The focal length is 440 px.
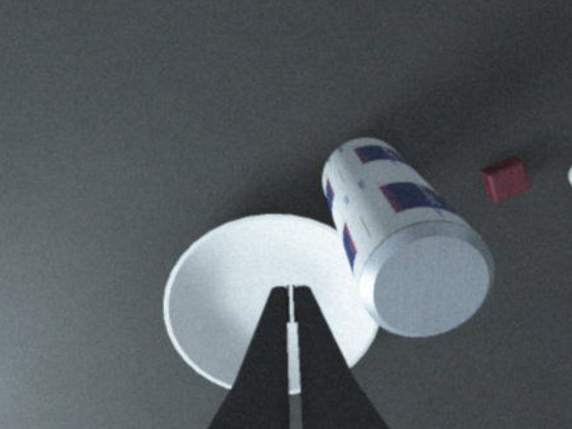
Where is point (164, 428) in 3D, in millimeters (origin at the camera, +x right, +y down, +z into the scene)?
(-104, 182, 378)

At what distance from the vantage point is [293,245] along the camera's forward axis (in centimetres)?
30.5

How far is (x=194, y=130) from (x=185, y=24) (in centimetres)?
6.2

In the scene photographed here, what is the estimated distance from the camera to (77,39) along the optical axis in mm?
251

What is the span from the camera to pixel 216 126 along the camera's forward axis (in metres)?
0.28

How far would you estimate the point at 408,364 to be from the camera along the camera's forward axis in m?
0.36

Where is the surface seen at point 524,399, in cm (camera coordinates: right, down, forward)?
(20.5, 15.9, 38.1)

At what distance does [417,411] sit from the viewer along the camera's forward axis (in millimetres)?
382

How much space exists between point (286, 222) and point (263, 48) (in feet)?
0.35

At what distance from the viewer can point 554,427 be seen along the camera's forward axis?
0.40 metres

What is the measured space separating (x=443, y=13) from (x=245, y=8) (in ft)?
0.38

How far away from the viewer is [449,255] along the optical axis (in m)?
0.16

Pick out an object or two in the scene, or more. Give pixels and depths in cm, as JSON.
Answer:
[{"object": "block", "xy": [505, 178], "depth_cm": 28.2}, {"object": "bowl", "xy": [241, 284], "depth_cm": 31.8}, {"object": "can", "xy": [404, 242], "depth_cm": 16.2}]

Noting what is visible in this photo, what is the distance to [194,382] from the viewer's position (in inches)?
14.13
